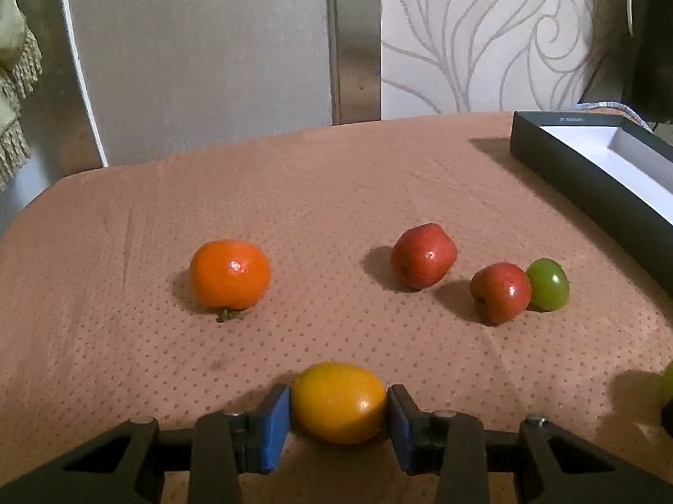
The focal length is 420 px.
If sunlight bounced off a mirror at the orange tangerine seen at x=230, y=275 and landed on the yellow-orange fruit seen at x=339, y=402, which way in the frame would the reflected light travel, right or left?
right
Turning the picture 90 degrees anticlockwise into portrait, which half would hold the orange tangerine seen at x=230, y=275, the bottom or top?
bottom
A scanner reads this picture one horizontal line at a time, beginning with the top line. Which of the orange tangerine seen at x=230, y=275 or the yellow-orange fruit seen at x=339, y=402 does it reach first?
the orange tangerine
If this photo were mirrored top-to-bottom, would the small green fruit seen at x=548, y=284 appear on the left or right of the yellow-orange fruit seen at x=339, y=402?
right
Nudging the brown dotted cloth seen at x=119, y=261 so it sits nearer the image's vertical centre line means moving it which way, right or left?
right
